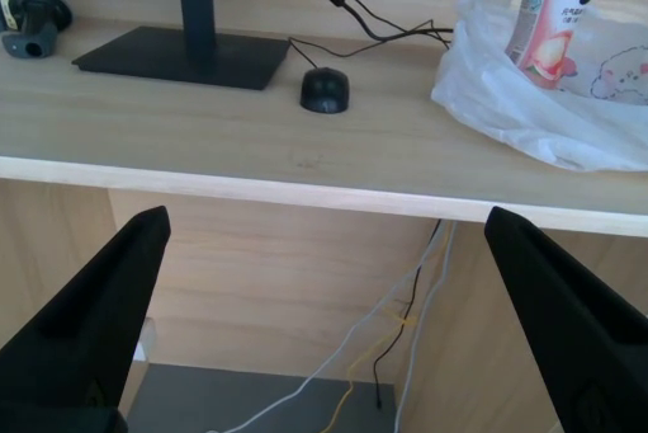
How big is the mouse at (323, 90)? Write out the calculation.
Physical span ≈ 4.7 cm
Endpoints: (302, 90), (349, 90)
Span in pixels = 349 - 302 = 47 px
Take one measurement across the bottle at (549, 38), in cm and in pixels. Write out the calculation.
Physical span ≈ 5.5 cm
Endpoints: (515, 26), (568, 45)
Span in pixels = sqrt((568 - 515)^2 + (45 - 26)^2) = 56 px
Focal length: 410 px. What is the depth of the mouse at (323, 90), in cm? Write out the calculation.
Distance = focal length * physical span / span in pixels = 410 * 4.7 / 47 = 41.0 cm
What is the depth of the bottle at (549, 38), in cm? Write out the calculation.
Distance = focal length * physical span / span in pixels = 410 * 5.5 / 56 = 40.3 cm
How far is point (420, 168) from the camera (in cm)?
32.8
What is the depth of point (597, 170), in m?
0.340
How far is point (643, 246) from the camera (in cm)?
38.7
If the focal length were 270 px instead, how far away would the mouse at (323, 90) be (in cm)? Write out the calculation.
Distance = focal length * physical span / span in pixels = 270 * 4.7 / 47 = 27.0 cm
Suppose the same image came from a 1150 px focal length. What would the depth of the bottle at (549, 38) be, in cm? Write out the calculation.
Distance = focal length * physical span / span in pixels = 1150 * 5.5 / 56 = 112.9 cm
